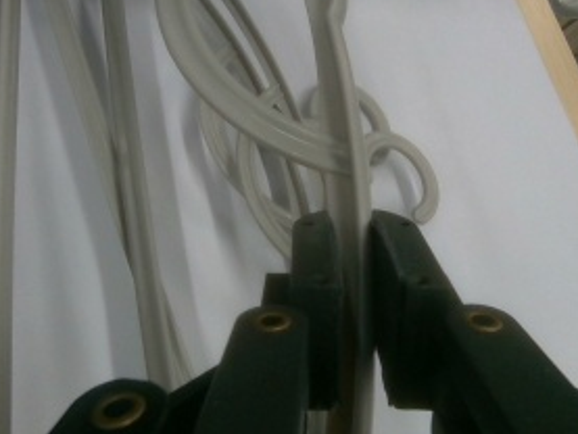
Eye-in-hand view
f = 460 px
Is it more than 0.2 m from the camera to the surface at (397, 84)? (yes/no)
Yes.
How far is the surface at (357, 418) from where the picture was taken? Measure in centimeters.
Roughly 8.8 cm from the viewpoint.
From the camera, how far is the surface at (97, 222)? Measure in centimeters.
22.1 cm.
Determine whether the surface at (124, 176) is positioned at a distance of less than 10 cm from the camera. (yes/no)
No.
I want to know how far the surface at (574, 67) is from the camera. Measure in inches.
18.6 in.
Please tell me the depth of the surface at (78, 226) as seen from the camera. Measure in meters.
0.217 m.
